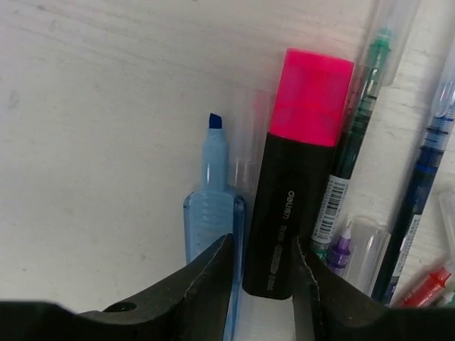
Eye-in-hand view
(1) How much length does the pink-capped highlighter @ (315,80) have?
Solution: 103 mm
(2) The pink-capped highlighter @ (315,80) less wide than 14 mm? (Y/N)
Solution: N
(3) Depth to the pink-capped highlighter @ (315,80), please.
Solution: 127 mm
